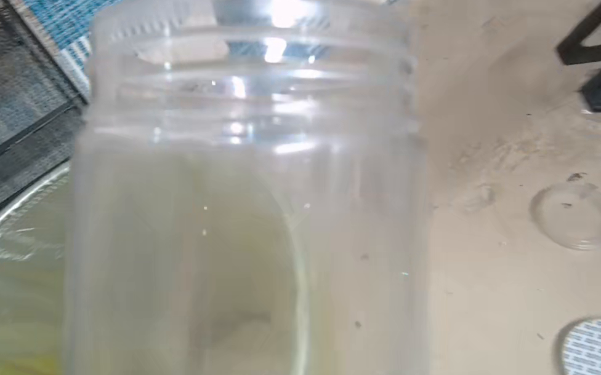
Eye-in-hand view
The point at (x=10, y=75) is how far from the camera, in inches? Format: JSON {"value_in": 18.7}
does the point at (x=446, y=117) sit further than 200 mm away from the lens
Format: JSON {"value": true}
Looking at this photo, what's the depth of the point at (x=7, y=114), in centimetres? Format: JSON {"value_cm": 49.7}
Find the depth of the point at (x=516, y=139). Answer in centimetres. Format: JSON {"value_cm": 51.7}
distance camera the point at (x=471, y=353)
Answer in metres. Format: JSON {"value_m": 0.419}
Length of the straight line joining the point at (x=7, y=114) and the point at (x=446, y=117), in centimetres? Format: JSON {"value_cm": 57.3}
